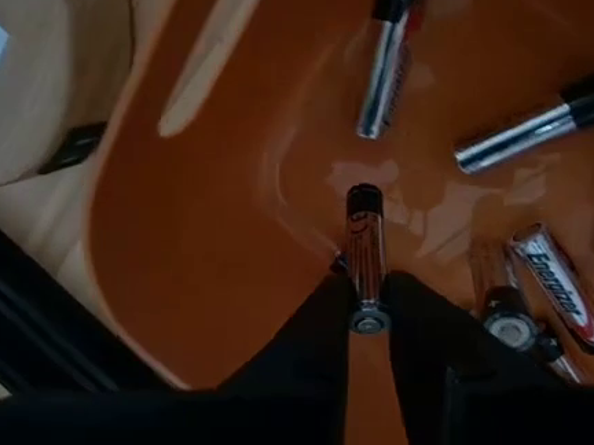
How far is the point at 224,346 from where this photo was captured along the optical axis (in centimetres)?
13.4

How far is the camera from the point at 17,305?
0.234 m

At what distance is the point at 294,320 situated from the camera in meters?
0.079

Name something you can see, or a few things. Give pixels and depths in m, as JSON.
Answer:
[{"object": "glossy orange plastic tray", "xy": [191, 241], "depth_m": 0.141}]

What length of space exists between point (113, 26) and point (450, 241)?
0.479 feet

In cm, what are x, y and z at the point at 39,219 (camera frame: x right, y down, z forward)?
(-13.1, -0.2, 23.2)

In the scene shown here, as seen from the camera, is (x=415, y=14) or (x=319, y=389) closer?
(x=319, y=389)

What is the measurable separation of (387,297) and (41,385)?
0.248 meters

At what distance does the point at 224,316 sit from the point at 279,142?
6.6cm

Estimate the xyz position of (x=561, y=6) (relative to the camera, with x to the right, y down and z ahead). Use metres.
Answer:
(0.075, -0.062, 0.121)

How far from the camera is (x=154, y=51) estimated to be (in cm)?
9.0

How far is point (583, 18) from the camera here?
0.119 metres

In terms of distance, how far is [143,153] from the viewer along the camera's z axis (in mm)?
111

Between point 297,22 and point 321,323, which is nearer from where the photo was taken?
point 321,323

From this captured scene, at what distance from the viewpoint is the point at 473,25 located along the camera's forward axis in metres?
0.133

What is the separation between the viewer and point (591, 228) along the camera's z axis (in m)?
0.143

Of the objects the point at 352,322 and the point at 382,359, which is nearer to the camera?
the point at 352,322

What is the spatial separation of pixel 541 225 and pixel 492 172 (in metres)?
0.023
